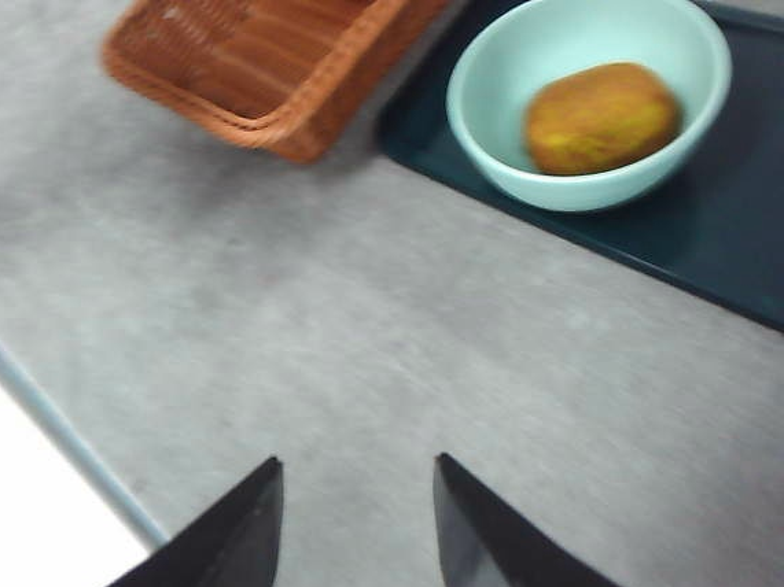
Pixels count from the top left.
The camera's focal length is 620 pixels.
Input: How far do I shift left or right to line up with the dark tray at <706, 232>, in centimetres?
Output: 16.6cm right.
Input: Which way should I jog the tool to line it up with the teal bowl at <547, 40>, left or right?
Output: Right.
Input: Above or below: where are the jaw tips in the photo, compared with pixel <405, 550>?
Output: Above.
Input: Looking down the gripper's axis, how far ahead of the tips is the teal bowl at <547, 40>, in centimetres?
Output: 26.2cm.
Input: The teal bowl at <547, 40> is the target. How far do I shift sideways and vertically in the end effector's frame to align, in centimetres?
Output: 10.2cm right, then 9.5cm up.
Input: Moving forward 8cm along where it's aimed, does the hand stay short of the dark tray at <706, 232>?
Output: Yep.
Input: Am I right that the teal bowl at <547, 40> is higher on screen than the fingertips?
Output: Yep.
